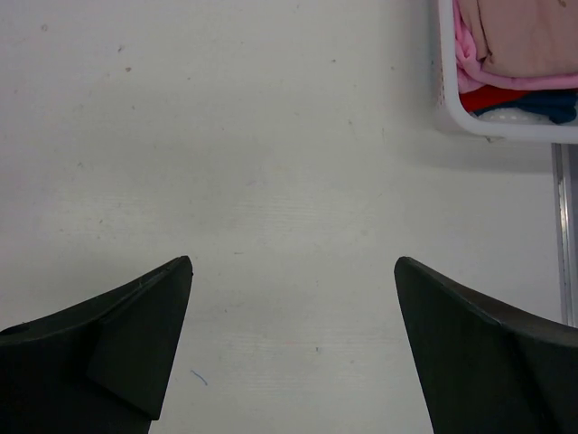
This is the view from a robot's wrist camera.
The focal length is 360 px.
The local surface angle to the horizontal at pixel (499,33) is 12°.
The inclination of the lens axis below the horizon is 83°.
